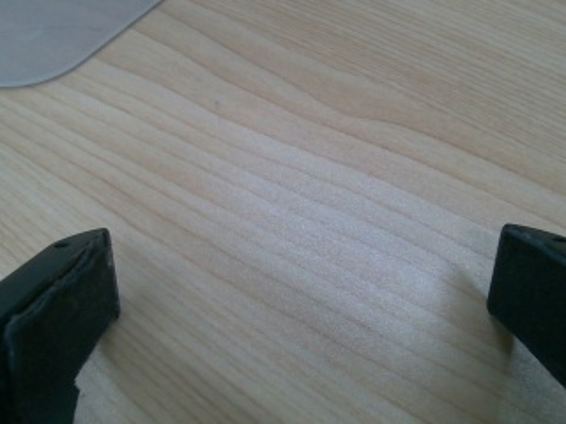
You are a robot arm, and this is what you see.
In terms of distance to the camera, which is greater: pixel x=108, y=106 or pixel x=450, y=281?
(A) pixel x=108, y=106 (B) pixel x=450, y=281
(A)

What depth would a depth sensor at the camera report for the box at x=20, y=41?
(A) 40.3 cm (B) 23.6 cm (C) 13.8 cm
(C)

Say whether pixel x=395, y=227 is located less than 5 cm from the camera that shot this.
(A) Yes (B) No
(B)

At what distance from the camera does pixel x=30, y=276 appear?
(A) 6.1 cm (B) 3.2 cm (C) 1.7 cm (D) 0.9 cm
(A)

